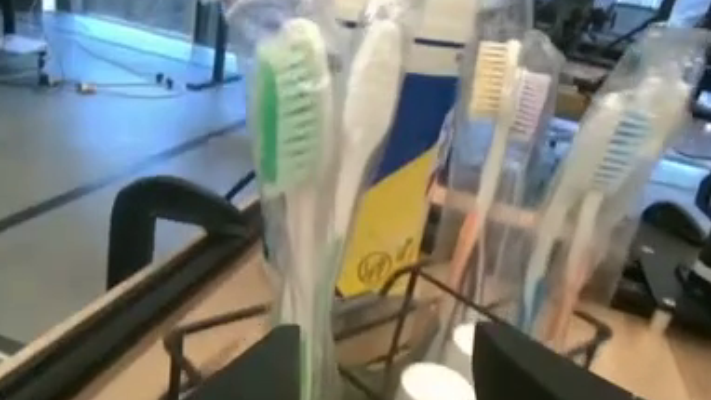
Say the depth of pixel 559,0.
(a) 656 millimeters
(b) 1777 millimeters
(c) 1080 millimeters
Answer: (b) 1777 millimeters
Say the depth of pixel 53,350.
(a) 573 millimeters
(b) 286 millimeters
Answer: (b) 286 millimeters
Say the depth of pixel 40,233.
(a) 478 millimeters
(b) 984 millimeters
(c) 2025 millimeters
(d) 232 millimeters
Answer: (c) 2025 millimeters
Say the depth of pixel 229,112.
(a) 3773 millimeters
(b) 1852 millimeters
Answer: (a) 3773 millimeters
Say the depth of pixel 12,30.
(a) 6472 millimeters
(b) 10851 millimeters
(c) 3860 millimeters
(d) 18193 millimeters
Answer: (c) 3860 millimeters
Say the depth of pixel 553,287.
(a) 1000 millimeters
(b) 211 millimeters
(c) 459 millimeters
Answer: (b) 211 millimeters
